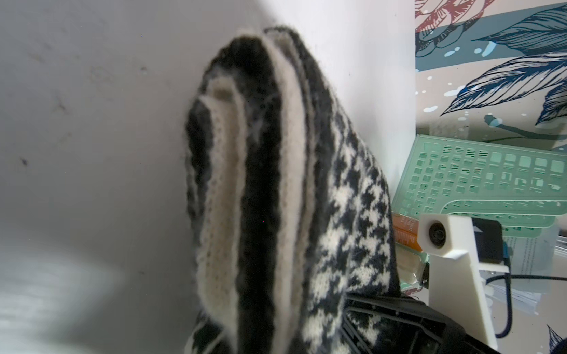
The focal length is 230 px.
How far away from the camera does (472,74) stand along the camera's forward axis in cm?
48.9

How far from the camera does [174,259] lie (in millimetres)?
128

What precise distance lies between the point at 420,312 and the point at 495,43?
49.5 centimetres

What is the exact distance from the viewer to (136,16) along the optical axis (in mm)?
86

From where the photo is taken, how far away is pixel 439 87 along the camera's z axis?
53.4 cm

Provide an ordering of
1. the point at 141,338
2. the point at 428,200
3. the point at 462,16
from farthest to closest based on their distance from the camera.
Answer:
the point at 428,200 > the point at 462,16 > the point at 141,338

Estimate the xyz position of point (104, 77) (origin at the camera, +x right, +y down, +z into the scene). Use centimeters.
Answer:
(-7.0, -3.6, 8.2)

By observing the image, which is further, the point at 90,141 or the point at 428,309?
the point at 428,309

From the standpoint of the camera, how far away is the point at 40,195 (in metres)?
0.076

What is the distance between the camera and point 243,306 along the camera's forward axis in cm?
6.3

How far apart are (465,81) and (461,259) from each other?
0.483 meters

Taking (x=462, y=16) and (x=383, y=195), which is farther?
(x=462, y=16)

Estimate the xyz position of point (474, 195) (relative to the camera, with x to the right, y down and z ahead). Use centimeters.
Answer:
(38.8, 3.4, 51.0)

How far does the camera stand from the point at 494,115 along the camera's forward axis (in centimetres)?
54.9

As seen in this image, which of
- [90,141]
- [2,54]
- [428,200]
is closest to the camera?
[2,54]

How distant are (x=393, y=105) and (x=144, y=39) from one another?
40.2cm

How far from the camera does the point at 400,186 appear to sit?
0.575m

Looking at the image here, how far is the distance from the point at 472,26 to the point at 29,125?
58.0 centimetres

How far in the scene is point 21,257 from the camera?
76 mm

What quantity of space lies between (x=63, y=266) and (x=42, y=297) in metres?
0.012

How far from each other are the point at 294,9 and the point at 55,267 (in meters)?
0.184

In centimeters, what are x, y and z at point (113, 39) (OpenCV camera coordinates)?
(-6.6, -5.0, 8.2)

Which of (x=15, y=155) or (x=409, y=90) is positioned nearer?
(x=15, y=155)
